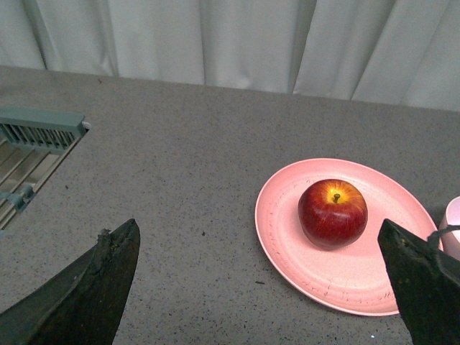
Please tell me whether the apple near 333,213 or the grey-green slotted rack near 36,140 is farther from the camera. grey-green slotted rack
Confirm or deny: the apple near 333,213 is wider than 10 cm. no
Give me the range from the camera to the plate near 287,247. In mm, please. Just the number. 358
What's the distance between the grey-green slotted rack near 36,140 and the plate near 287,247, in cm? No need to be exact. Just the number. 54
